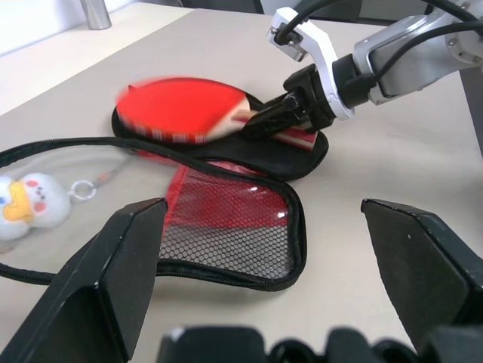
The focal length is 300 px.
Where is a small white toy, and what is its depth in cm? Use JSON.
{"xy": [34, 200], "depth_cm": 22.0}
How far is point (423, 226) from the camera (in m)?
0.072
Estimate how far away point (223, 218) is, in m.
0.251
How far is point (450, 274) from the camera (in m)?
0.062
